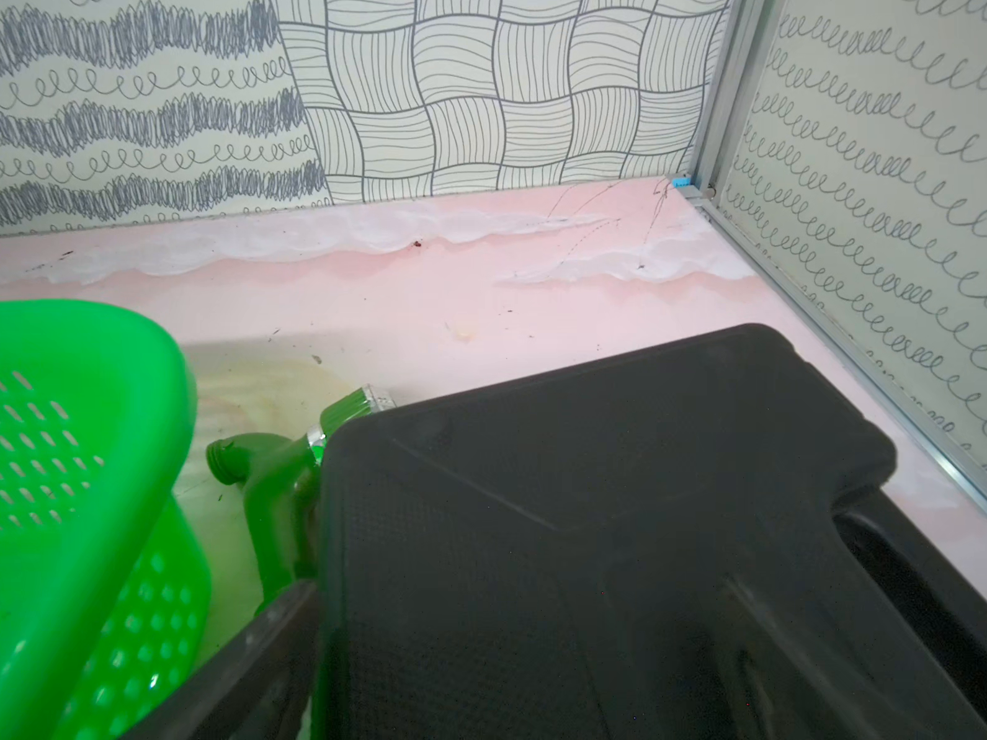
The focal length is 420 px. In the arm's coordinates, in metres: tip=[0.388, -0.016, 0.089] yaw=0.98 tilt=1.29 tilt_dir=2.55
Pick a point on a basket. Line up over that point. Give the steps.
Basket: at (68, 580)
Going straight down, the gripper lands at: (514, 613)
Offset right in the picture ≈ -0.079 m
Offset up in the picture ≈ -0.006 m (as if seen from straight overhead; perspective puts the point's pixel above the landing spot)
Picture right, in the arm's axes = (cos(yaw), sin(yaw)) = (cos(0.98), sin(0.98)) = (0.557, 0.830)
Picture up, in the arm's axes = (-sin(yaw), cos(yaw)) = (-0.830, 0.557)
Move = offset right × picture right + offset up × picture up = -0.079 × (0.557, 0.830) + (-0.006) × (-0.830, 0.557) = (-0.039, -0.069) m
New position = tip + move = (0.388, -0.016) + (-0.039, -0.069) = (0.349, -0.085) m
Distance to move = √((-0.039)² + (-0.069)²) = 0.079 m
Lined up already (within 0.02 m)? 0.079 ≥ 0.02, so no
